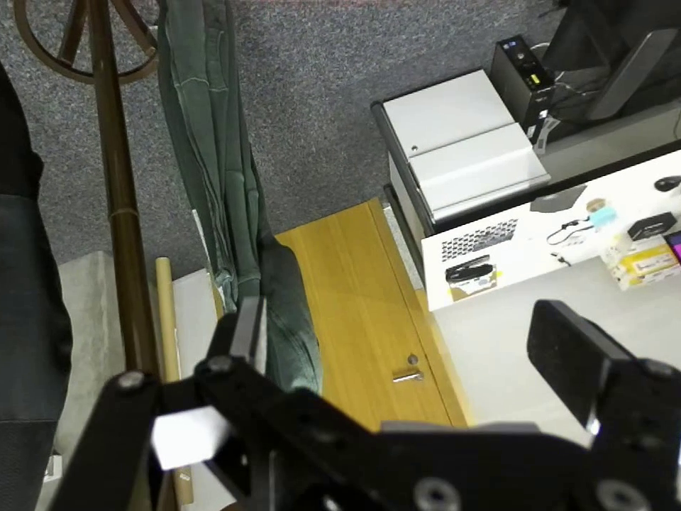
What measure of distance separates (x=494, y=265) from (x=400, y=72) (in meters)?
0.884

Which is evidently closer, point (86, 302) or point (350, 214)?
point (86, 302)

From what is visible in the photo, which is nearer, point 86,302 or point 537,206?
point 537,206

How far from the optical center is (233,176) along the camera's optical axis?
68.4cm

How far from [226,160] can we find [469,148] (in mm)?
1404

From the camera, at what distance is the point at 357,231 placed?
8.788 ft

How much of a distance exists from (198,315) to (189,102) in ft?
7.238

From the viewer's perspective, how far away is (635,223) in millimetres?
2111

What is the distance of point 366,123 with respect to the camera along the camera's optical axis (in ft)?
7.244

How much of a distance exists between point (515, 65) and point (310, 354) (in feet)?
5.771

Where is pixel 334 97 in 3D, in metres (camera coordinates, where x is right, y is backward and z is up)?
(-0.028, -2.009, 0.653)

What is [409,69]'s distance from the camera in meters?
1.996

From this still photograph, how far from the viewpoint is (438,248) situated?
1.807 meters

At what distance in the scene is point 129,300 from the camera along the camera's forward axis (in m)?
0.580

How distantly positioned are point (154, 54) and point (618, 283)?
2167mm

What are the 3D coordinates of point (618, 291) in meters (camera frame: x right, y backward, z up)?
(1.265, -2.339, -0.164)

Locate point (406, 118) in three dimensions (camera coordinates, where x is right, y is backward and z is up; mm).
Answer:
(269, -2030, 564)

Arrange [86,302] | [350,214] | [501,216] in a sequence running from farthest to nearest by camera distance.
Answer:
1. [350,214]
2. [86,302]
3. [501,216]

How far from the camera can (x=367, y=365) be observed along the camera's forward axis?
7.738 feet

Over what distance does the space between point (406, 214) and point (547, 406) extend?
3.596 ft

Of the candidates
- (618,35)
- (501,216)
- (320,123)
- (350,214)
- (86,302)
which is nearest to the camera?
(618,35)

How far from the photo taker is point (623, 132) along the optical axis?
2683 mm

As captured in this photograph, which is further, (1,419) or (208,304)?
(208,304)
